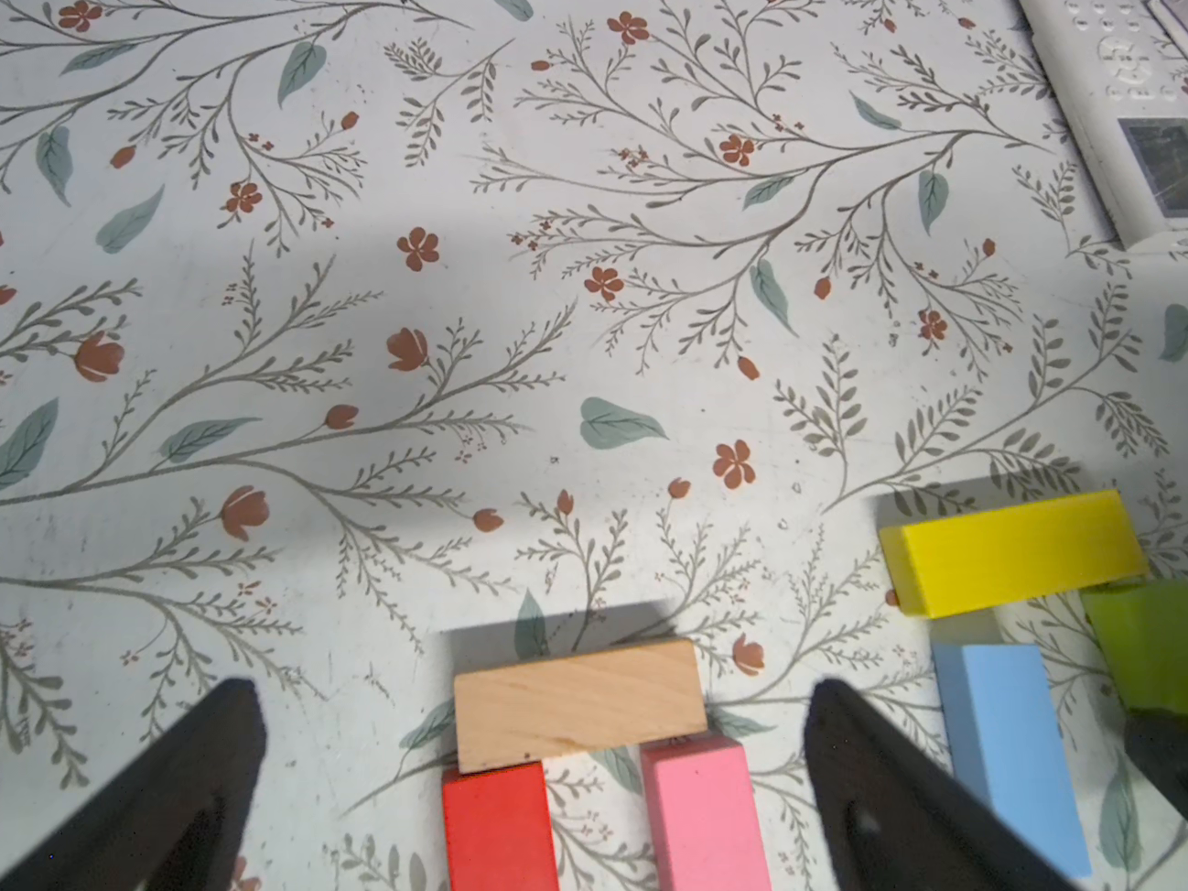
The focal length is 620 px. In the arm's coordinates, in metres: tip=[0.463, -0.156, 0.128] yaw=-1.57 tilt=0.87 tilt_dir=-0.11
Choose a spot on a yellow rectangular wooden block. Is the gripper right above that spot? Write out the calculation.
Yellow rectangular wooden block: pixel (540, 710)
Where the gripper would land: (490, 669)
Error right in the image ≈ 0.015 m
Error up in the image ≈ -0.011 m
Image right, in the arm's axes = (cos(yaw), sin(yaw)) = (cos(-1.57), sin(-1.57)) = (0.001, -1.000)
Image up, in the arm's axes = (-sin(yaw), cos(yaw)) = (1.000, 0.001)
Move = error right × image right + error up × image up = 0.015 × (0.001, -1.000) + (-0.011) × (1.000, 0.001) = (-0.011, -0.015) m
Goal = tip + move = (0.463, -0.156) + (-0.011, -0.015) = (0.452, -0.171) m
Distance to move = √((-0.011)² + (-0.015)²) = 0.019 m
Lined up (within 0.02 m)? 0.019 < 0.02, so yes
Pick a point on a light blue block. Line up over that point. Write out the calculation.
Light blue block: pixel (1009, 759)
Where the gripper would land: (490, 669)
Error right in the image ≈ 0.163 m
Error up in the image ≈ -0.026 m
Image right, in the arm's axes = (cos(yaw), sin(yaw)) = (cos(-1.57), sin(-1.57)) = (0.001, -1.000)
Image up, in the arm's axes = (-sin(yaw), cos(yaw)) = (1.000, 0.001)
Move = error right × image right + error up × image up = 0.163 × (0.001, -1.000) + (-0.026) × (1.000, 0.001) = (-0.026, -0.163) m
Goal = tip + move = (0.463, -0.156) + (-0.026, -0.163) = (0.437, -0.319) m
Distance to move = √((-0.026)² + (-0.163)²) = 0.165 m
Lined up before moving (within 0.02 m)? 0.165 ≥ 0.02, so no
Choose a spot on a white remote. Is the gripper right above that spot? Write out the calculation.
White remote: pixel (1101, 46)
Where the gripper would land: (490, 669)
Error right in the image ≈ 0.289 m
Error up in the image ≈ 0.251 m
Image right, in the arm's axes = (cos(yaw), sin(yaw)) = (cos(-1.57), sin(-1.57)) = (0.001, -1.000)
Image up, in the arm's axes = (-sin(yaw), cos(yaw)) = (1.000, 0.001)
Move = error right × image right + error up × image up = 0.289 × (0.001, -1.000) + 0.251 × (1.000, 0.001) = (0.251, -0.289) m
Goal = tip + move = (0.463, -0.156) + (0.251, -0.289) = (0.714, -0.445) m
Distance to move = √(0.251² + (-0.289)²) = 0.383 m
Lined up (within 0.02 m)? 0.383 ≥ 0.02, so no
